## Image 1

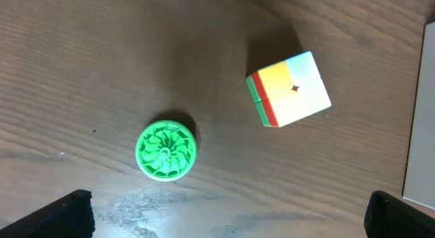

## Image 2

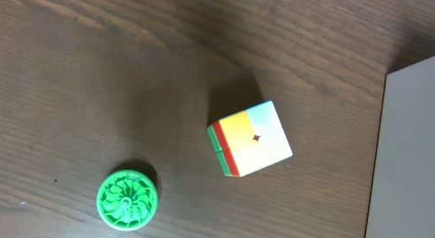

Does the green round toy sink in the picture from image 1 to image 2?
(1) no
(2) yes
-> 2
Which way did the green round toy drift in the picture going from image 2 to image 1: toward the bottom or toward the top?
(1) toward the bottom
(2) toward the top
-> 2
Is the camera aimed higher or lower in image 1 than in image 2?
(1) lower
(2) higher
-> 1
